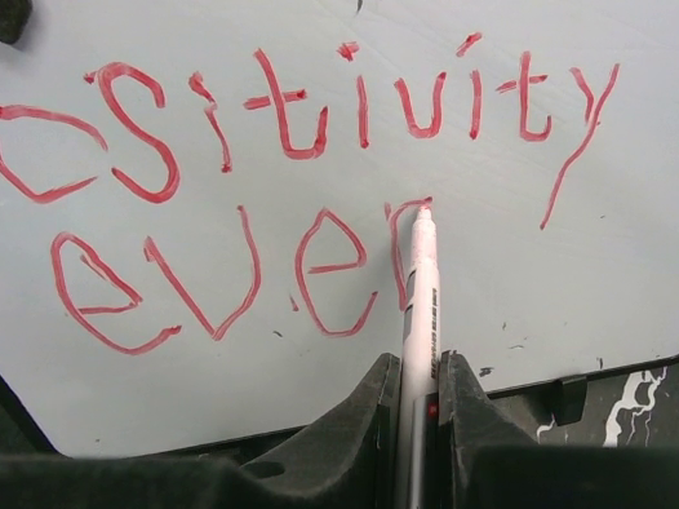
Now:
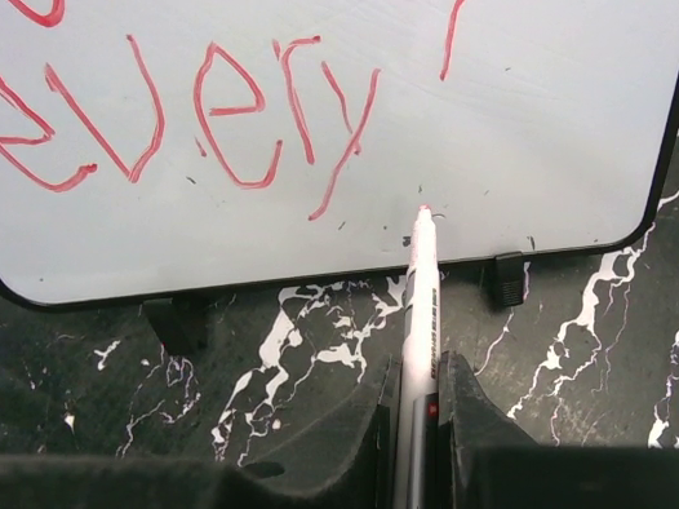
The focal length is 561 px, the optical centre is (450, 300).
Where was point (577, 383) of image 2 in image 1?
out of view
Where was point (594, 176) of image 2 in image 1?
[636, 328]
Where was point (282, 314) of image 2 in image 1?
hidden
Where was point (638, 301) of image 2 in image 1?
[658, 430]
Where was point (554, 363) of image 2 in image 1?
hidden
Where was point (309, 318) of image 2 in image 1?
hidden
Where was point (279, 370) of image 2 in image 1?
hidden
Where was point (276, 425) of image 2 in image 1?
out of view
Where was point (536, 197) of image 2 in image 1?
[578, 346]
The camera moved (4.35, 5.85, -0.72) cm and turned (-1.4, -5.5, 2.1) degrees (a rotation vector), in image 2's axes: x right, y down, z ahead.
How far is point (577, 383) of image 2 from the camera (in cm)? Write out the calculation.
Same point in image 1: out of view, so can't triangulate
Depth ~ 28.9 cm
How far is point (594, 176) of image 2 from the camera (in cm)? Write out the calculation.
Same point in image 1: (636, 328)
Lens distortion: small
Corrected for the turn = (636, 328) rotated by (1.4, 5.5, -2.1) degrees = (698, 307)
Disparity in y = 307 - 176 = 131 px
Pixels from centre = 307 - 300 = 7 px
Depth = (focal length * move down - pixels from centre * move ahead) / disparity = (561 * 5.85 - 7 * (-0.72)) / 131 = (3281.85 - (-5.04)) / 131 = 3286.89 / 131 = 25.1 cm
